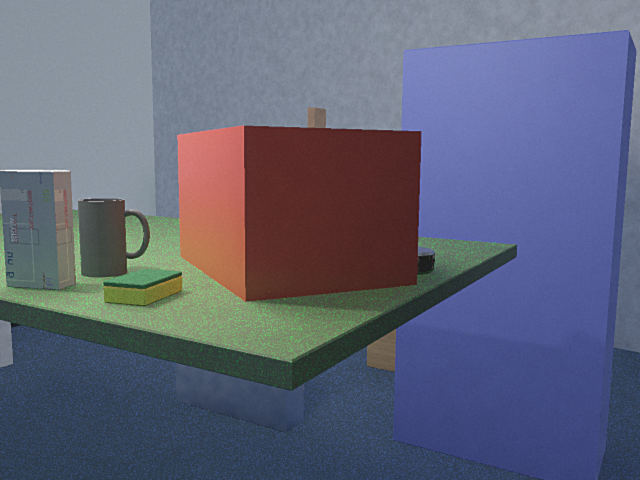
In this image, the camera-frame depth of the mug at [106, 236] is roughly 90 centimetres.
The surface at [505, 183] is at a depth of 189 centimetres.
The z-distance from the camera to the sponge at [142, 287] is 73 centimetres.
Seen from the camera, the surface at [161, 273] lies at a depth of 80 centimetres.
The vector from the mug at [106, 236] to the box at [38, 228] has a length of 11 centimetres.
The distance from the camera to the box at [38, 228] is 81 centimetres.
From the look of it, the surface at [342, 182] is 80 centimetres from the camera.
